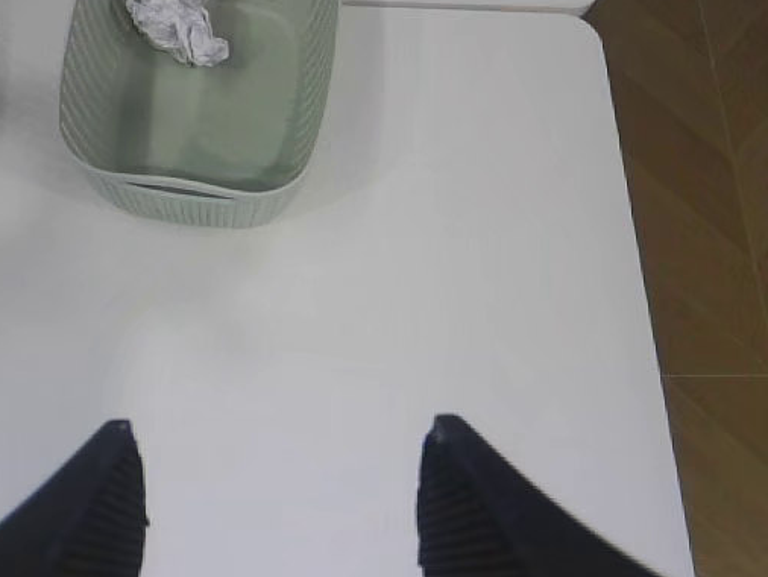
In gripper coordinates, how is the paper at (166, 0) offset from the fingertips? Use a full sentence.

Along the gripper's own axes, the paper is offset from the fingertips by 0.065 m left, 0.038 m up and 0.423 m forward.

